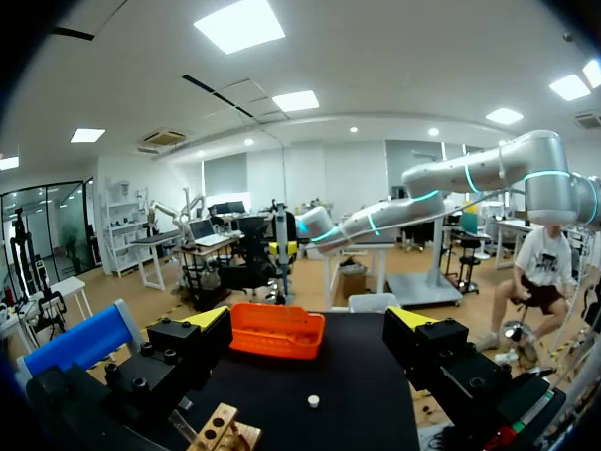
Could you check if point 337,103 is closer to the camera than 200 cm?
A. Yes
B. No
B. No

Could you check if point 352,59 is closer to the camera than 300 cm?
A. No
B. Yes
B. Yes

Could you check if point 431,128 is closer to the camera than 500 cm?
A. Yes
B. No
A. Yes

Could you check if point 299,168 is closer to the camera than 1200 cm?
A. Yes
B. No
A. Yes

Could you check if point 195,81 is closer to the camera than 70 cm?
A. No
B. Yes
A. No

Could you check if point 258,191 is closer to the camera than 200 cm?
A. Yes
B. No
B. No

